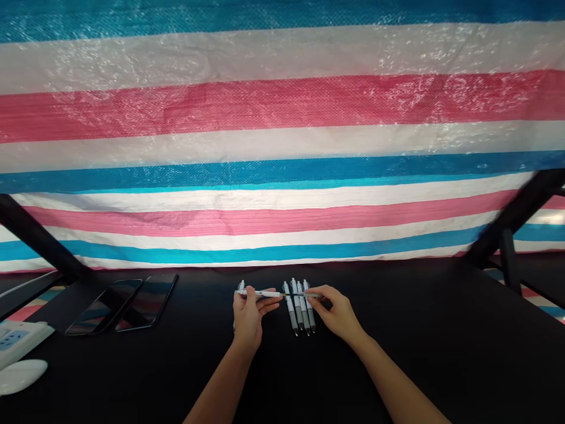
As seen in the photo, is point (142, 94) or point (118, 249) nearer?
point (142, 94)

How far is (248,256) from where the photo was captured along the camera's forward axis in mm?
458

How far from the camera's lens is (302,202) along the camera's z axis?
1.167ft

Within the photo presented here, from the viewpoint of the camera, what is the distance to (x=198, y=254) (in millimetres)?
447

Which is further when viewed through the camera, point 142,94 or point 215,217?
point 215,217

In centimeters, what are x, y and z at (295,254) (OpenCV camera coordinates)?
(3.2, 14.0, 46.6)

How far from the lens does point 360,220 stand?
40.2cm

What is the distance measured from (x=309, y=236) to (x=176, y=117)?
0.36 metres

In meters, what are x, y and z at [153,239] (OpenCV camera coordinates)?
(-0.284, 0.079, 0.409)

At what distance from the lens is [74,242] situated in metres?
0.48

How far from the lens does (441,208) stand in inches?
16.20

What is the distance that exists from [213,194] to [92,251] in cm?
43.8

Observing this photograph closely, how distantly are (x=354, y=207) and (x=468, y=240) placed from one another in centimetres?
42.0

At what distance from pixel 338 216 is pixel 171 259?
434 mm

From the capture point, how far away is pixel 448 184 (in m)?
0.37

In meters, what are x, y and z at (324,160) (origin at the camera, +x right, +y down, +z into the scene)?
(0.068, -0.111, 0.303)

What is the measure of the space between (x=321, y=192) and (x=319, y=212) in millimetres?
59

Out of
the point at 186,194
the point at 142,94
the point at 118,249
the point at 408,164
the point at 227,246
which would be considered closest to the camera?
the point at 142,94

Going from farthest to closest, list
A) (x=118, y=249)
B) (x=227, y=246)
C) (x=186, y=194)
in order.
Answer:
(x=118, y=249) > (x=227, y=246) > (x=186, y=194)

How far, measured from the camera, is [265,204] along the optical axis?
1.180 ft

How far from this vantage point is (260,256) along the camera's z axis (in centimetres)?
46.2

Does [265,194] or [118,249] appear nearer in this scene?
[265,194]

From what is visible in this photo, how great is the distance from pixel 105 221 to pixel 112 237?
0.07 m
